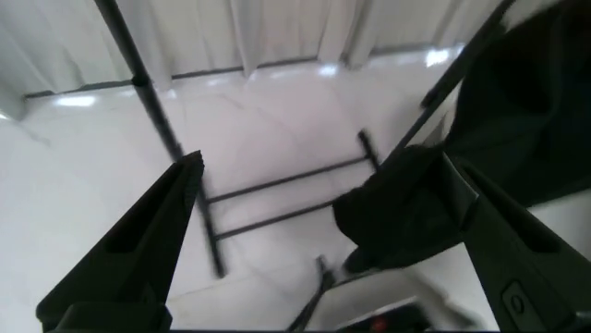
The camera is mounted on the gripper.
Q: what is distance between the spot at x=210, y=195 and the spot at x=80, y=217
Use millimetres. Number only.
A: 443
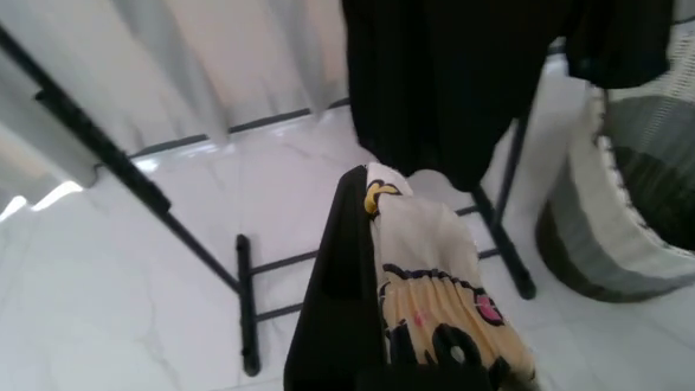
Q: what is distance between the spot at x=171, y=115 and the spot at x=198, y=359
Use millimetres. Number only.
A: 855
